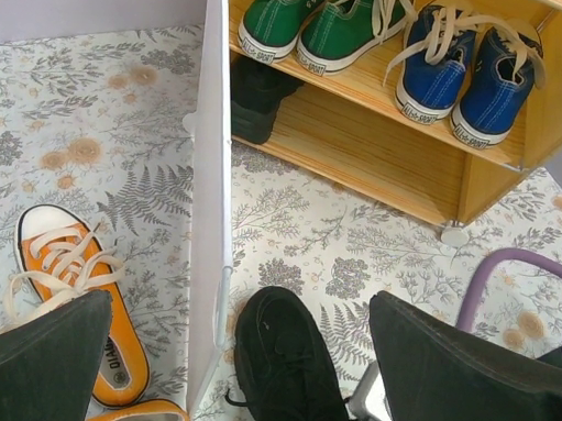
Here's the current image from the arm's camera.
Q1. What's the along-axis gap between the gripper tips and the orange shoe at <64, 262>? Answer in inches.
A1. 7.4 inches.

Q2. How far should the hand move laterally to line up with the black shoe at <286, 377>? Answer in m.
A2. Right 0.039 meters.

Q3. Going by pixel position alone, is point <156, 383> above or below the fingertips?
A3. Below.

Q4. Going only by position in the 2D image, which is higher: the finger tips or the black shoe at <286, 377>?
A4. The finger tips.

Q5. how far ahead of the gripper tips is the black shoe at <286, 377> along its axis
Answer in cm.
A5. 8.5 centimeters.

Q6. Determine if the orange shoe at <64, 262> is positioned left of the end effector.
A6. Yes.

